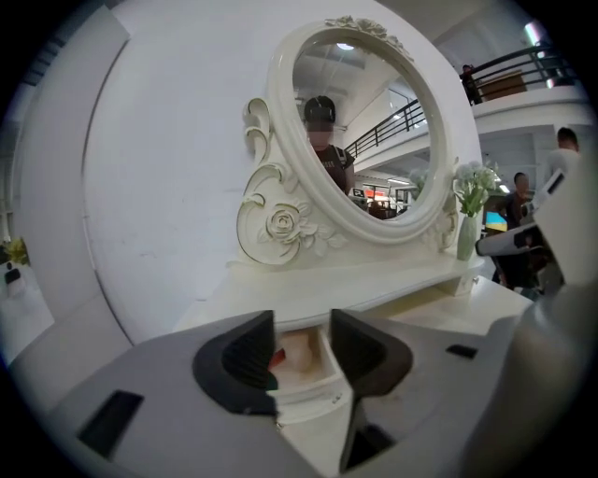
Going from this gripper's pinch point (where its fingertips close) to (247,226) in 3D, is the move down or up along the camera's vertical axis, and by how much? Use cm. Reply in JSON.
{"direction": "up", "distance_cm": 7.6}

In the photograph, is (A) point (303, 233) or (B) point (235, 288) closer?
(B) point (235, 288)

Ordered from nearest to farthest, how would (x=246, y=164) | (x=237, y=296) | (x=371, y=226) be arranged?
(x=237, y=296), (x=246, y=164), (x=371, y=226)

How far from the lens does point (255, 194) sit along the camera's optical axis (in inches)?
9.14

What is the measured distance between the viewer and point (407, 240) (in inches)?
11.77

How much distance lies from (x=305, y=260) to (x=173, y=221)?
300 millimetres

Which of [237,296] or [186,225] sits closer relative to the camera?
[237,296]

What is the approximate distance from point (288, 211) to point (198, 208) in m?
0.189

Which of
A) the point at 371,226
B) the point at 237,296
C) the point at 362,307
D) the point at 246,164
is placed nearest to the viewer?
the point at 362,307

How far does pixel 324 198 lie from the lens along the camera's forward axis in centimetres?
24.4

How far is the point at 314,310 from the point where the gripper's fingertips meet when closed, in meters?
0.072

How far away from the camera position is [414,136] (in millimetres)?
2508

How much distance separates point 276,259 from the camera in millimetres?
262

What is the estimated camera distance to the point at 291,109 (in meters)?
0.194

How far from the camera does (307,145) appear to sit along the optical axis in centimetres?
21.6

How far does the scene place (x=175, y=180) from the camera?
22.6 cm

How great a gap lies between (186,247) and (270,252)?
19.8cm

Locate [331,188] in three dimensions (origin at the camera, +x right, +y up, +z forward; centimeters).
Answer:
(5.4, 9.2, 24.0)

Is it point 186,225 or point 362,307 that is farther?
point 186,225

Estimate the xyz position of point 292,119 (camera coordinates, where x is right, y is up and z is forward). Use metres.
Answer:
(-0.014, 0.209, 0.200)

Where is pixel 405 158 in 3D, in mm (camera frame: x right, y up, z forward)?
(3280, 2543, 3435)

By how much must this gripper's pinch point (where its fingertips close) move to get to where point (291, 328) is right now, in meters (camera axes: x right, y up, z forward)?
(-0.018, -0.050, 0.038)

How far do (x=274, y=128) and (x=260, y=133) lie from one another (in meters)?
0.026

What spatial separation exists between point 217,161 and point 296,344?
347mm

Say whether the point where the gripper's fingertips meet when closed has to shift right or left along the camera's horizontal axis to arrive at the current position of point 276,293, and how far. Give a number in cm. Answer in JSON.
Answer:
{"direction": "left", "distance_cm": 4.7}

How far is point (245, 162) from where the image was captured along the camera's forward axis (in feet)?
0.767

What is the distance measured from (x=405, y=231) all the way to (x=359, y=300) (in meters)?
0.222
